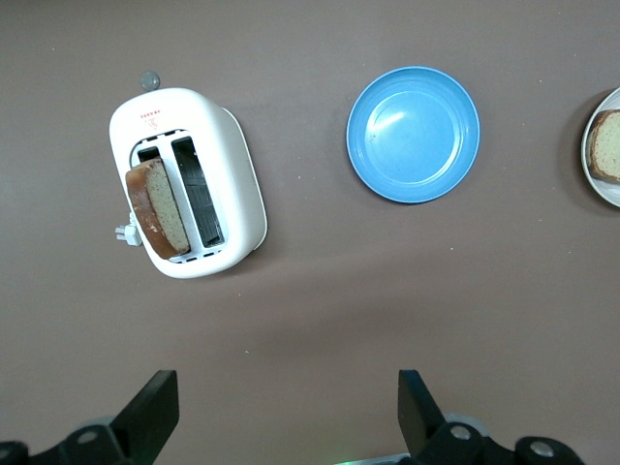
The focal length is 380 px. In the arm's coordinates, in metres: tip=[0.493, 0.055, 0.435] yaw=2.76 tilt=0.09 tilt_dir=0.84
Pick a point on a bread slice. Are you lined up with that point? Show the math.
Bread slice: pixel (149, 189)
Going straight down, the gripper lands at: (315, 227)
Error right in the picture ~ -0.159 m
Error up in the picture ~ 0.075 m
Picture right, in the arm's axes = (cos(yaw), sin(yaw)) = (cos(2.76), sin(2.76)) = (-0.928, 0.372)
Picture up, in the arm's axes = (-sin(yaw), cos(yaw)) = (-0.372, -0.928)
Move = error right * picture right + error up * picture up = -0.159 * (-0.928, 0.372) + 0.075 * (-0.372, -0.928) = (0.120, -0.129) m
New position = tip + move = (0.493, 0.055) + (0.120, -0.129) = (0.613, -0.074) m
Distance to move = sqrt(0.120**2 + (-0.129)**2) = 0.176 m
Lined up (within 0.02 m)? 0.176 >= 0.02, so no
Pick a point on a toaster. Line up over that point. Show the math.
Toaster: pixel (172, 125)
Going straight down, the gripper lands at: (315, 227)
Error right in the picture ~ -0.155 m
Error up in the picture ~ 0.144 m
Picture right, in the arm's axes = (cos(yaw), sin(yaw)) = (cos(2.76), sin(2.76)) = (-0.928, 0.372)
Picture up, in the arm's axes = (-sin(yaw), cos(yaw)) = (-0.372, -0.928)
Move = error right * picture right + error up * picture up = -0.155 * (-0.928, 0.372) + 0.144 * (-0.372, -0.928) = (0.090, -0.191) m
New position = tip + move = (0.493, 0.055) + (0.090, -0.191) = (0.583, -0.136) m
Distance to move = sqrt(0.090**2 + (-0.191)**2) = 0.211 m
Already lined up (within 0.02 m)? 0.211 >= 0.02, so no
